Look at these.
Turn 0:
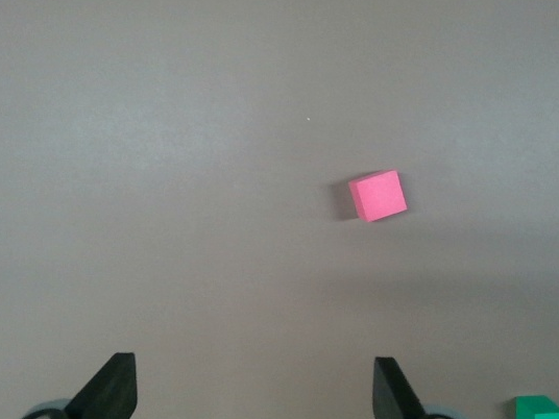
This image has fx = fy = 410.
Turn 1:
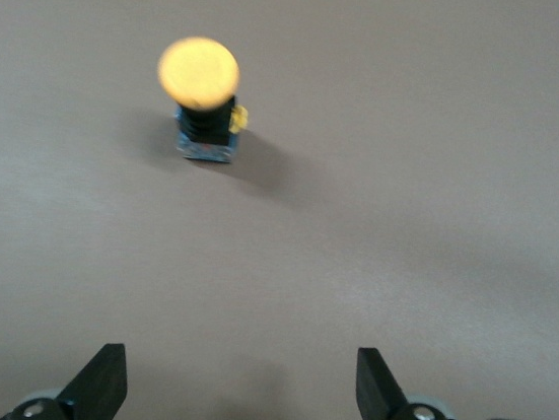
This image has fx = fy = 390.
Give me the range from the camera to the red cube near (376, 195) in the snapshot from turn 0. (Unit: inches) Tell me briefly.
Around 22.5 in.
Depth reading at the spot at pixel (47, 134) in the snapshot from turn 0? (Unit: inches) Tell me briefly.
Roughly 24.3 in from the viewpoint.
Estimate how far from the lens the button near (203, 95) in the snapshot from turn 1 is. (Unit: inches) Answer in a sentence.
It's about 7.4 in away.
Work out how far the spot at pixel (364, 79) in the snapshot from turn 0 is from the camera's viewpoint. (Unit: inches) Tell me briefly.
Roughly 24.1 in.
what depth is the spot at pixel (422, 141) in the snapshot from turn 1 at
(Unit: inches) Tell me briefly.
Maybe 10.7 in.
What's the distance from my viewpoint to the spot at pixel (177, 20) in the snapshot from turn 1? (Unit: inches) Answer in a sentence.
It's roughly 11.3 in from the lens.
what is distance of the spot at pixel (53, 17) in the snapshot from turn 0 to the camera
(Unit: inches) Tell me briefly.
Maybe 23.8 in.
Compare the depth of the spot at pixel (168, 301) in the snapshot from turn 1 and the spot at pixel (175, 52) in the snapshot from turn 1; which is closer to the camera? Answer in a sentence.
The spot at pixel (175, 52) in the snapshot from turn 1 is the nearer one.
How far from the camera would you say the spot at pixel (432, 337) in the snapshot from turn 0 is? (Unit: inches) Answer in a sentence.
I'd estimate 25.5 in.
